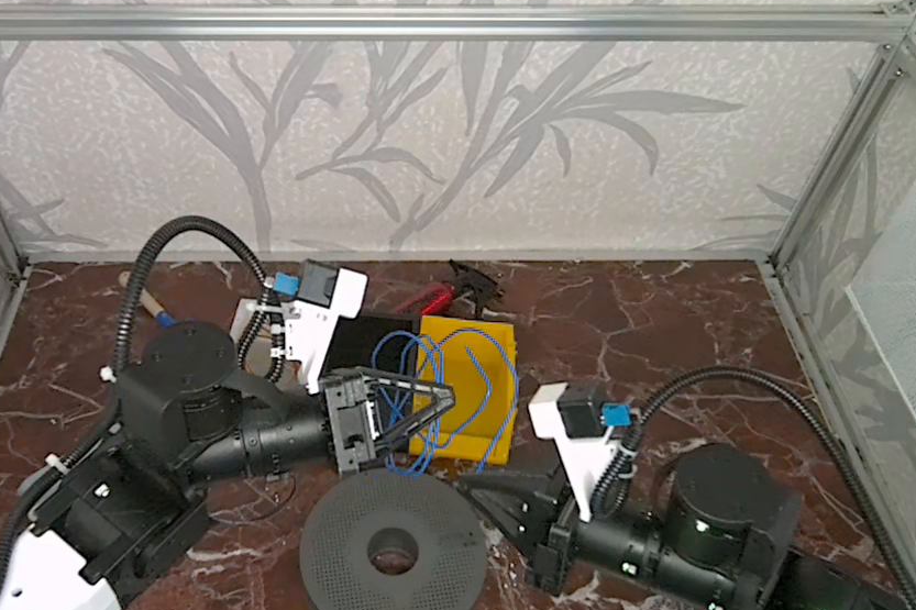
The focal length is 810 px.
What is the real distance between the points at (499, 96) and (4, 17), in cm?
62.1
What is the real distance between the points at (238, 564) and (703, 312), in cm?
74.3
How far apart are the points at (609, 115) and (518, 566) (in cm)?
60.7
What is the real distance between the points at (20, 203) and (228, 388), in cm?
84.4
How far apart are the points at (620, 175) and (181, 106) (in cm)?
62.8
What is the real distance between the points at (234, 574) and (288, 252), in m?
0.538
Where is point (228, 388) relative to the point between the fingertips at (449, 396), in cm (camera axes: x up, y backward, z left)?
1.3, 10.0, 14.6
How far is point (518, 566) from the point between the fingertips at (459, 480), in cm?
34.1
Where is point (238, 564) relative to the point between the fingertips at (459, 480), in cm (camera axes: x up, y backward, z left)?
-15.0, -28.8, 21.9
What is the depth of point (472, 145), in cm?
114.1
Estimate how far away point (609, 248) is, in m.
1.281
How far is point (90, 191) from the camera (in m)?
1.192
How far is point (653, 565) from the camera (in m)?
0.558
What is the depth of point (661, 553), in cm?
54.7
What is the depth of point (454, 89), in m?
1.068
